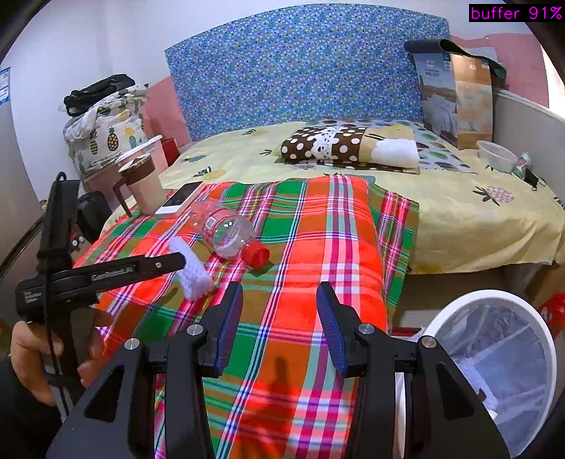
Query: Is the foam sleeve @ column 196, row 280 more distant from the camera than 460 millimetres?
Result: no
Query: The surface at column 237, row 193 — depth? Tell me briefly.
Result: Approximately 414 millimetres.
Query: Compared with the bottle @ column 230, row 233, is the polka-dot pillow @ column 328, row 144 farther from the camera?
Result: yes
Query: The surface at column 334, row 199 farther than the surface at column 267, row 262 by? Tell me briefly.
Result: 80 millimetres farther.
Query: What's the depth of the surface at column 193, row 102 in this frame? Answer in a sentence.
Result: The depth is 1252 millimetres.
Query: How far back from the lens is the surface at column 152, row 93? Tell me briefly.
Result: 1198 millimetres, roughly.
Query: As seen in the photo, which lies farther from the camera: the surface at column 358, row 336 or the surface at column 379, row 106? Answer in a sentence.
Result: The surface at column 379, row 106 is further.
